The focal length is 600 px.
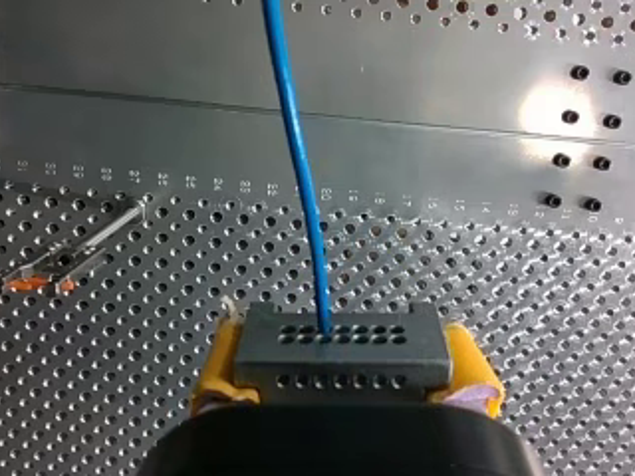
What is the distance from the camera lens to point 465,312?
469 mm

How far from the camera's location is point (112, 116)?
43.0 cm

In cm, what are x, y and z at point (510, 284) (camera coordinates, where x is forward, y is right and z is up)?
(45.9, 15.0, -3.6)

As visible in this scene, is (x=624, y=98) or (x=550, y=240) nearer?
(x=624, y=98)

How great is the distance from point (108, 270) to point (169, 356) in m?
0.083

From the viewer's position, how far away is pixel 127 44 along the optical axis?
416 millimetres

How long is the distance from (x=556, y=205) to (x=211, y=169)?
254mm

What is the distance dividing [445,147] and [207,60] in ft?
0.583

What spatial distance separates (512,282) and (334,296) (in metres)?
0.139

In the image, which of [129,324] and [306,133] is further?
[129,324]

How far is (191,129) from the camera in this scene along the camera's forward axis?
431 millimetres

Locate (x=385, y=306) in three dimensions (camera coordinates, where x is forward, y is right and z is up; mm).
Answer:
(467, 54, -54)

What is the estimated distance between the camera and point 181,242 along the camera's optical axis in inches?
17.87

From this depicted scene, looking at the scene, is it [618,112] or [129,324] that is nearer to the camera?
[618,112]

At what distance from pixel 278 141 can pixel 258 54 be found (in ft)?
0.198

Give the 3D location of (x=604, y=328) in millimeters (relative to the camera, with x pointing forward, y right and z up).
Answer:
(468, 227, -72)

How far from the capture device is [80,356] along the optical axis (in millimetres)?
482

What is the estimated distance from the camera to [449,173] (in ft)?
1.429

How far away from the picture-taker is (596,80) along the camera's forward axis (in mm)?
416

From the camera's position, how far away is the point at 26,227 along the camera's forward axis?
0.456 meters

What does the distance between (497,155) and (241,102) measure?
18.7 cm
